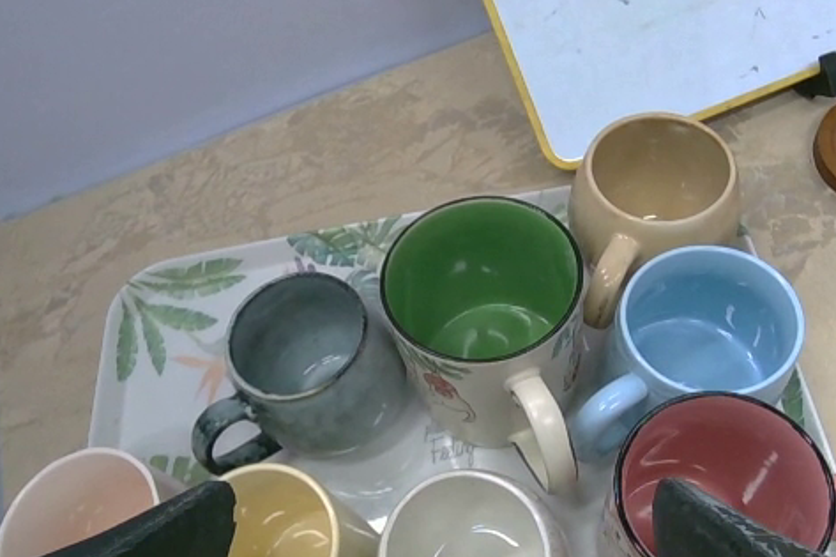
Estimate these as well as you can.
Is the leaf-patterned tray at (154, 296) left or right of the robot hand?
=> Pretty sure it's left.
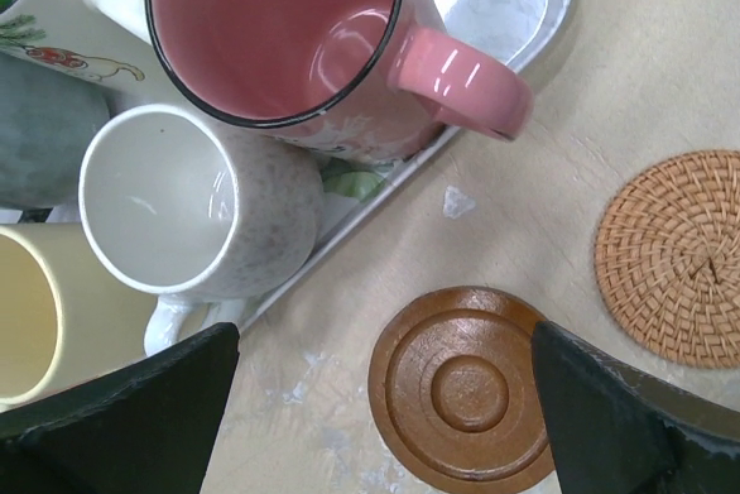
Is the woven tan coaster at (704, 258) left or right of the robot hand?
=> Pretty sure it's right.
